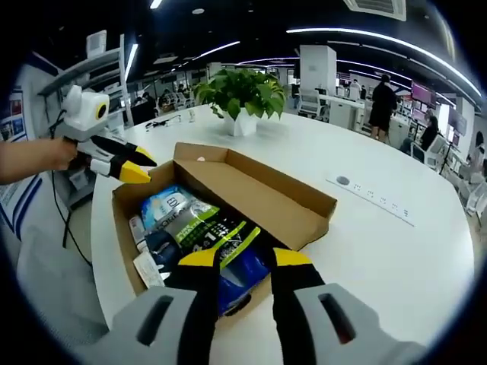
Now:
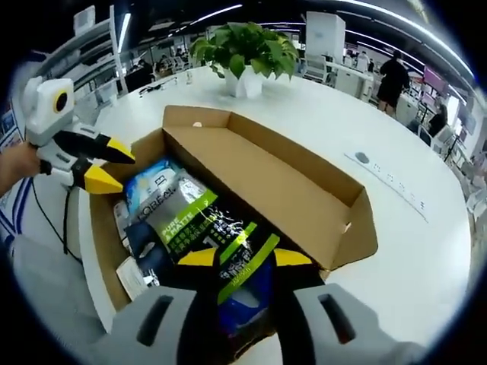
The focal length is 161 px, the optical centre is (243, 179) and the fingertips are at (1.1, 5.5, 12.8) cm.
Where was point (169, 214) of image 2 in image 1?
[182, 223]
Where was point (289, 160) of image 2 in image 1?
[275, 185]
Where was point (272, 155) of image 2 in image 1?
[262, 183]
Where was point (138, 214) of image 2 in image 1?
[157, 226]
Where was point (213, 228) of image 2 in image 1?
[213, 227]
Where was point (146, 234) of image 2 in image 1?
[163, 237]
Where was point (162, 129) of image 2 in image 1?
[173, 161]
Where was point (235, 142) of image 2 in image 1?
[232, 173]
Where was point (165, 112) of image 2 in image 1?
[176, 147]
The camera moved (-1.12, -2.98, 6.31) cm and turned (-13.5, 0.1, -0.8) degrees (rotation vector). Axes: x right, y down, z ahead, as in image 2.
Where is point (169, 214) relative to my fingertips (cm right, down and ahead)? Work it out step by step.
In image 1: (182, 223)
Lens distortion: small
With the camera's turn undone = (182, 223) rotated by (13.5, -0.1, 0.8) degrees = (183, 183)
Disparity in y = 183 − 214 = -31 px
Pixels from centre = 183 − 179 = 4 px
Depth = (focal length × move down − pixels from centre × move ahead) ÷ disparity = (161 × (-2.98) − 4 × 6.31) ÷ (-31) = (-479.78 − 25.24) ÷ (-31) = -505.02 ÷ (-31) = 16.3 cm
Right of the camera ≈ -8.4 cm
Down from the camera ≈ 3.8 cm
From the fingertips = (right, down, depth) − fingertips = (-8.4, 3.8, 16.3) − (1.1, 5.5, 12.8) = (-9.5, -1.7, 3.5) cm
Between the fingers? no
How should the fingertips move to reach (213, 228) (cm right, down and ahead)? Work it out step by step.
In image 1: (213, 227)
Lens distortion: small
With the camera's turn undone = (213, 227) rotated by (13.5, -0.1, 0.8) degrees = (214, 187)
Disparity in y = 187 − 228 = -41 px
Pixels from centre = 187 − 179 = 8 px
Depth = (focal length × move down − pixels from centre × move ahead) ÷ disparity = (161 × (-2.98) − 8 × 6.31) ÷ (-41) = (-479.78 − 50.48) ÷ (-41) = -530.26 ÷ (-41) = 12.9 cm
Right of the camera ≈ -2.6 cm
Down from the camera ≈ 4.1 cm
From the fingertips = (right, down, depth) − fingertips = (-2.6, 4.1, 12.9) − (1.1, 5.5, 12.8) = (-3.7, -1.4, 0.1) cm
Between the fingers? maybe
